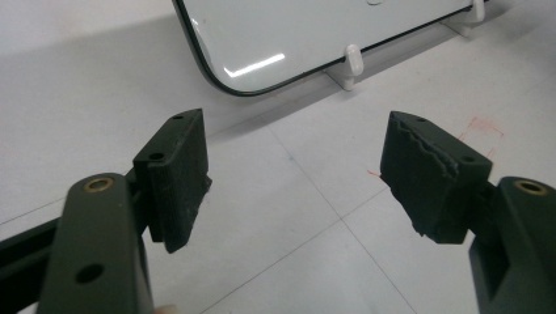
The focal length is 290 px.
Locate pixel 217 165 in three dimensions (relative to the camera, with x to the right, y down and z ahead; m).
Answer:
(-0.039, 0.005, 0.180)

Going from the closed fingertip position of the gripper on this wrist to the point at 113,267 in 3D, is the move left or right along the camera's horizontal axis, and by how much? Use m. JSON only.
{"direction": "left", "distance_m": 0.035}

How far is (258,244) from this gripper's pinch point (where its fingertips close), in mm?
72

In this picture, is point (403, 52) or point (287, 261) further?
point (403, 52)

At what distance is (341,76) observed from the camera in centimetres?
22.6

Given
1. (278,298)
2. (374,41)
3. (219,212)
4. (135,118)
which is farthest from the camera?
(374,41)

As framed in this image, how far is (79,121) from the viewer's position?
0.19 metres

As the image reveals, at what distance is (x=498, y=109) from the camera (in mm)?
238

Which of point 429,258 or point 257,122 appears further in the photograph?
point 257,122

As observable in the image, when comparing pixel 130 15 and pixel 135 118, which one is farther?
pixel 130 15

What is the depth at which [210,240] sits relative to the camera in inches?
6.06

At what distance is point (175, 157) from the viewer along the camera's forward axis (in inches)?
3.08

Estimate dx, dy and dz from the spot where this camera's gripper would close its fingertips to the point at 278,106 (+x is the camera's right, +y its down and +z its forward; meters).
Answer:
(-0.004, -0.033, 0.106)

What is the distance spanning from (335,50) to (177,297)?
18.5cm

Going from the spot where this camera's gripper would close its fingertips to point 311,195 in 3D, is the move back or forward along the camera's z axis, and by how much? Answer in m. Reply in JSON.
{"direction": "forward", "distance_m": 0.068}

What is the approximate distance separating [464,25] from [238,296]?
329 millimetres

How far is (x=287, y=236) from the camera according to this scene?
16.0 centimetres

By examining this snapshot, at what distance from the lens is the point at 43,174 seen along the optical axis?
164mm

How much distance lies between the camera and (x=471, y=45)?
0.947ft

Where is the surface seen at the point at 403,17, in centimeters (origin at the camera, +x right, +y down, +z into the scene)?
(10.3, -11.6, 23.4)

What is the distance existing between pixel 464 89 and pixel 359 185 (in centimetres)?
15.0

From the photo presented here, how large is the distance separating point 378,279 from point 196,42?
164 millimetres

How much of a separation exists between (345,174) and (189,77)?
14.0 cm

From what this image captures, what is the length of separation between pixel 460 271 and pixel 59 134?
0.842 ft

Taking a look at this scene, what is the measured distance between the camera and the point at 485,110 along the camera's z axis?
9.27 inches

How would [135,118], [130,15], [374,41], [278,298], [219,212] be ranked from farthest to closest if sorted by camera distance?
1. [130,15]
2. [374,41]
3. [135,118]
4. [219,212]
5. [278,298]

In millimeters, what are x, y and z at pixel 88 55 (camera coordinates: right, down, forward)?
(-151, -81, 225)
